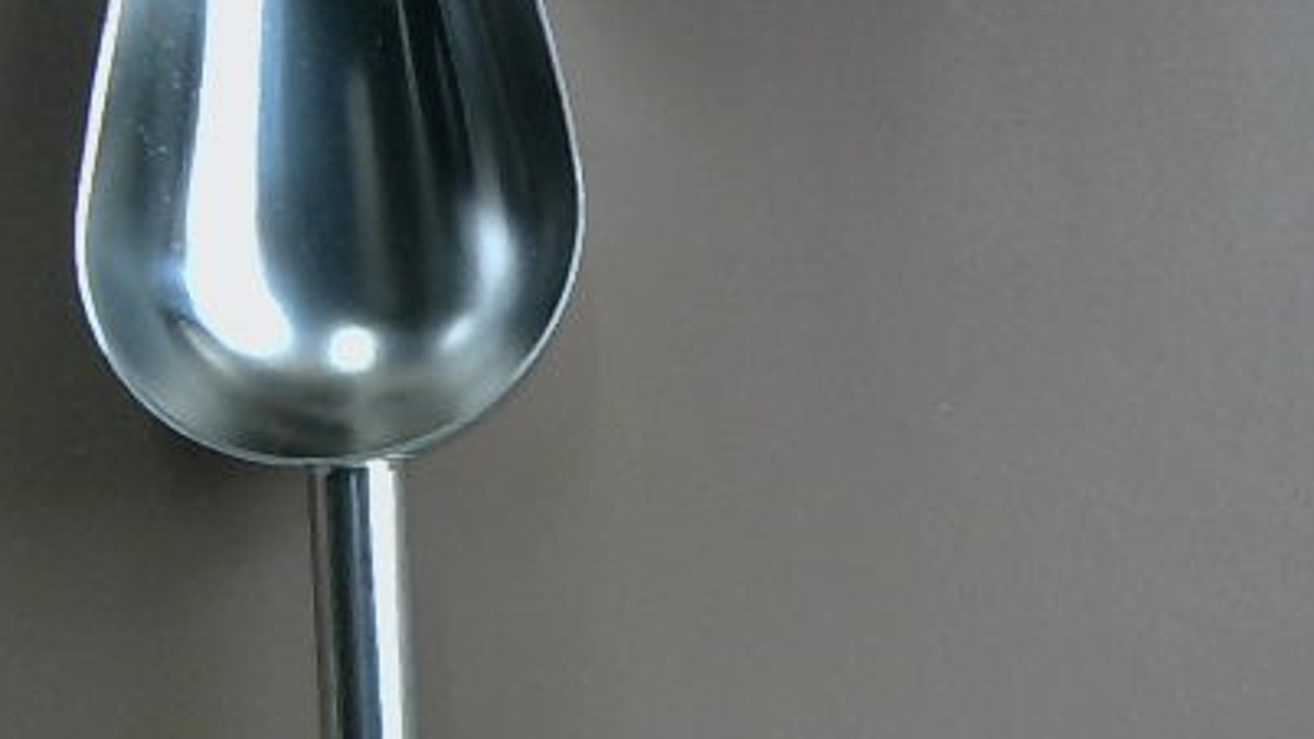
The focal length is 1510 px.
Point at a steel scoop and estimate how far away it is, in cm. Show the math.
Position in the image: (328, 188)
Endpoints: (99, 339), (504, 393)
Size in the image = sqrt((504 - 99)^2 + (393 - 339)^2) = 409 px
True size: about 7.7 cm
Depth = focal length * true size / size in the image = 1510 * 7.7 / 409 = 28.4 cm
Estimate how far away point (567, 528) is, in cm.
33.2
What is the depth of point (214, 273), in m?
0.300
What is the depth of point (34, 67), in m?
0.325
